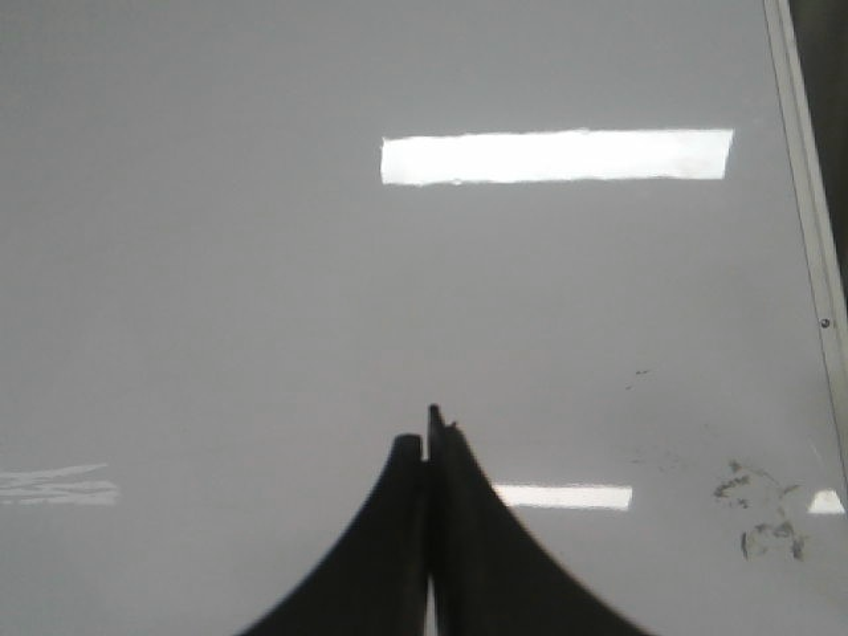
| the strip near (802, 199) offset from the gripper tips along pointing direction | 0.36 m |
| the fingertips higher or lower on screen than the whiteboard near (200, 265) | lower |
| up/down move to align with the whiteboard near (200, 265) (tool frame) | down: 0.07 m |
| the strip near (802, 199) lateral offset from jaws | right: 0.26 m |
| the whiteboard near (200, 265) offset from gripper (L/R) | left: 0.17 m |
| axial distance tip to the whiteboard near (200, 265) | 0.36 m |
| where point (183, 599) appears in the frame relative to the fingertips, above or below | below |
